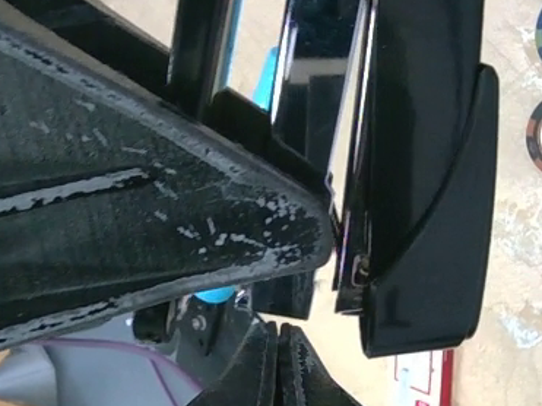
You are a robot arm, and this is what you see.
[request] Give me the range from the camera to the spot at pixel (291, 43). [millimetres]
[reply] 126 millimetres
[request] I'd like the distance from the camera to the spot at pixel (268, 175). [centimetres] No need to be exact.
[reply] 11 centimetres
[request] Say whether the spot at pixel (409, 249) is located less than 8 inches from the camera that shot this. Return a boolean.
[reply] true
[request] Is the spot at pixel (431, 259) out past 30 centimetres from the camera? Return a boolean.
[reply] false
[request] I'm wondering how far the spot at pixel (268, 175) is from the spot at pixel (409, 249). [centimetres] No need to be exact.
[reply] 3 centimetres
